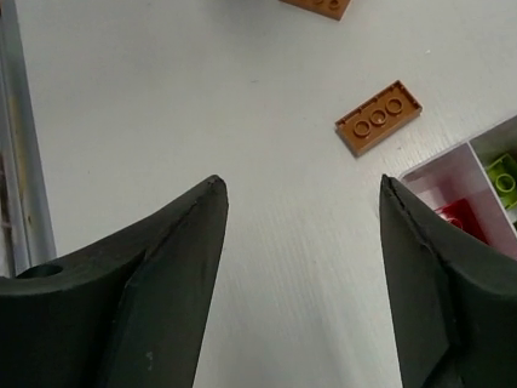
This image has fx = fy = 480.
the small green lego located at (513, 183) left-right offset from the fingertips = Right 14.1 centimeters
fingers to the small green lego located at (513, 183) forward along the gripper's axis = 10.4 centimeters
